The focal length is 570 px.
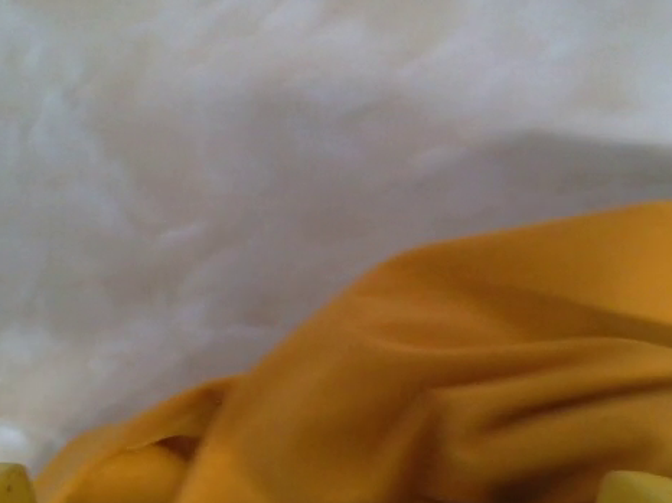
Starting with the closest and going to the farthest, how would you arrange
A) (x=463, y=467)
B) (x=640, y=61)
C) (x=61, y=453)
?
(x=463, y=467) → (x=61, y=453) → (x=640, y=61)

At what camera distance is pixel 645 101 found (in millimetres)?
186

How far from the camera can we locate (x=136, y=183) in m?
0.189

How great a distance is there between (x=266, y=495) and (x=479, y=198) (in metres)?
0.109

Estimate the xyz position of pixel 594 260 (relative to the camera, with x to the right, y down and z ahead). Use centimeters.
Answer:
(7.0, 0.2, 15.6)

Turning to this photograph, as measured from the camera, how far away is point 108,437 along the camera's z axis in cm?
16.2

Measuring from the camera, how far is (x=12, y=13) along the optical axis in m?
0.205

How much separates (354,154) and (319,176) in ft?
0.043

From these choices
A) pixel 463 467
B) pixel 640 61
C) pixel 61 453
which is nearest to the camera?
pixel 463 467

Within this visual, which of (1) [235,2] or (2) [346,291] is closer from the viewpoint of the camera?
(2) [346,291]

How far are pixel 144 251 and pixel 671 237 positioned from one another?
155 millimetres

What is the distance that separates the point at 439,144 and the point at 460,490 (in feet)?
0.344

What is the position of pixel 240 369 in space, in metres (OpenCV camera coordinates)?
(-0.030, 0.037, 0.174)

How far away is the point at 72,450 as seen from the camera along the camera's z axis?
0.166 m

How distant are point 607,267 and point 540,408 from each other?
1.67 inches

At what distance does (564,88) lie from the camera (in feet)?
0.618

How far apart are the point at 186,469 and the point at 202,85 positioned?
0.125 m

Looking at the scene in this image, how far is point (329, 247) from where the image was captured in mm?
181

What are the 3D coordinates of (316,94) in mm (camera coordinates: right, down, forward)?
(-7, -52, 192)

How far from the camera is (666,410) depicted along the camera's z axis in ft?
0.460

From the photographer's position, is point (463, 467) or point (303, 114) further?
point (303, 114)

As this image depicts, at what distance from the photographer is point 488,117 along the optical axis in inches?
7.39

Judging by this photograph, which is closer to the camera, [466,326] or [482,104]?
[466,326]
